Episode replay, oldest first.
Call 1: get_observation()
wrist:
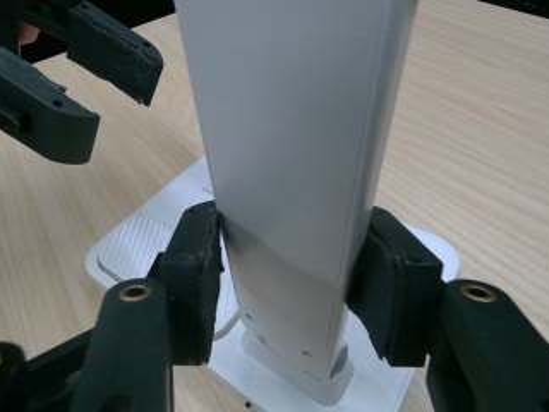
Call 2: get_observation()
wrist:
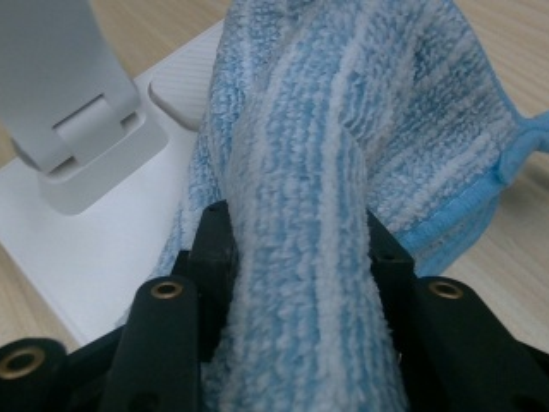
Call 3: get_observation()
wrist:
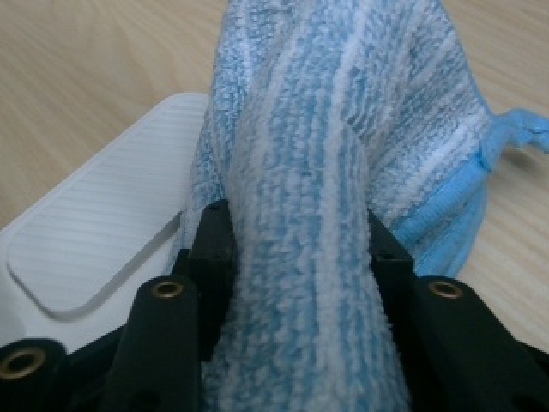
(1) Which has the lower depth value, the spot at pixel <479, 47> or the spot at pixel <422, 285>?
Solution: the spot at pixel <422, 285>
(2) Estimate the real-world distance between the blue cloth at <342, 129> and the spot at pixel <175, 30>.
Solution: 164 millimeters
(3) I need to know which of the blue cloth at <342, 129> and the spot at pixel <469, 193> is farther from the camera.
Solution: the spot at pixel <469, 193>
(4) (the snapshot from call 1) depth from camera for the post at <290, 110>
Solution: 59 millimeters
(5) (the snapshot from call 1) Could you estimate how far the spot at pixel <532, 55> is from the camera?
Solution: 343 millimeters
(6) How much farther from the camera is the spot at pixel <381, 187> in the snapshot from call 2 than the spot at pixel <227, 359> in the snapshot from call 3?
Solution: 47 millimeters
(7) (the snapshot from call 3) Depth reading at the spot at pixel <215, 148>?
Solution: 100 millimeters
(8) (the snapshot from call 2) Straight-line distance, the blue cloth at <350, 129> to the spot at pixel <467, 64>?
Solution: 49 millimeters
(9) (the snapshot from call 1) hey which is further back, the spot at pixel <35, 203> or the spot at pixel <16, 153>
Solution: the spot at pixel <16, 153>
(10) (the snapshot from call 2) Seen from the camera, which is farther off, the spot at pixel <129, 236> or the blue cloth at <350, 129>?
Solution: the spot at pixel <129, 236>
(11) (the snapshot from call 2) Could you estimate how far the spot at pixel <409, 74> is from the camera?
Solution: 95 millimeters
